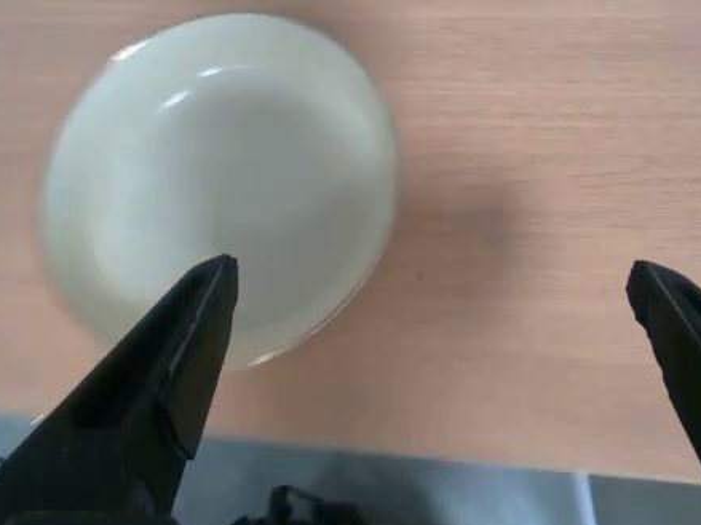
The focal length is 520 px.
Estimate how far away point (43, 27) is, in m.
0.257
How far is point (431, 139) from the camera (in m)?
0.224
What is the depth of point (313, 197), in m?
0.228
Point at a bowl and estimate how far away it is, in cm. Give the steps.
Location: (225, 152)
Edge pixels: (52, 152), (394, 220)
Size in pixels = √((394 - 52)² + (220 - 152)²) = 349 px
True size ≈ 15.2 cm
Distance from the camera = focal length · true size / size in pixels = 520 · 15.2 / 349 = 22.6 cm
